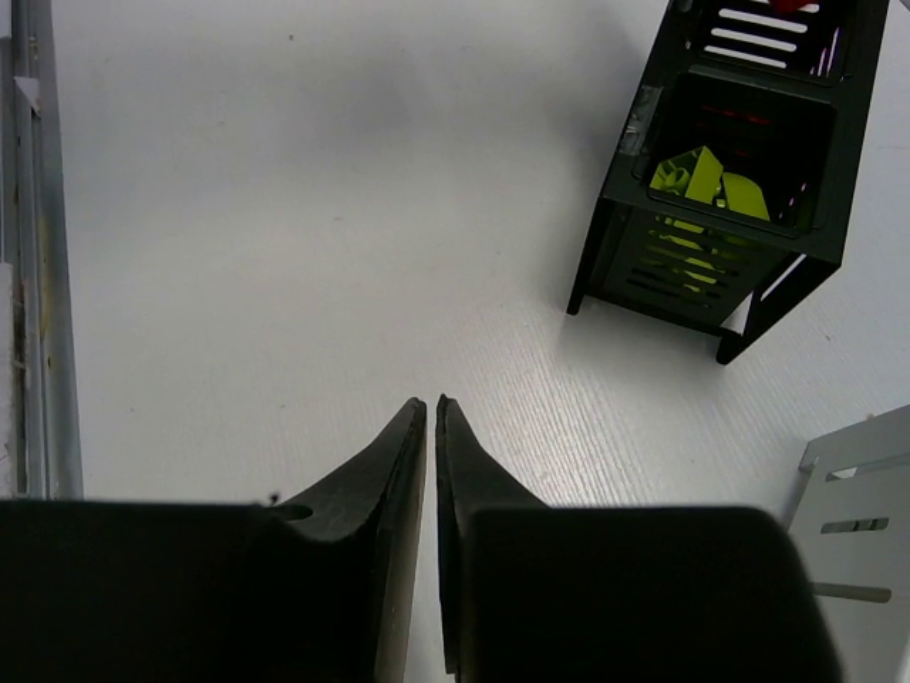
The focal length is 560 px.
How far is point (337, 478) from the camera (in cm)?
9.1
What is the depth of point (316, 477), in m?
0.34
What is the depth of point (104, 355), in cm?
38.4
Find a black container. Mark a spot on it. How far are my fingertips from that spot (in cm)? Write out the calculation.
Where the fingertips would meet: at (431, 411), depth ≈ 14.9 cm
Black container: at (765, 88), depth ≈ 27.0 cm
Ahead = object depth - fingertip depth = 27.0 - 14.9 = 12.1 cm
Right of the fingertips ≈ 15.8 cm
Down from the fingertips ≈ -14.4 cm
Total distance = √(ahead² + right² + down²) = √(12.1² + 15.8² + (-14.4)²) = 24.6 cm
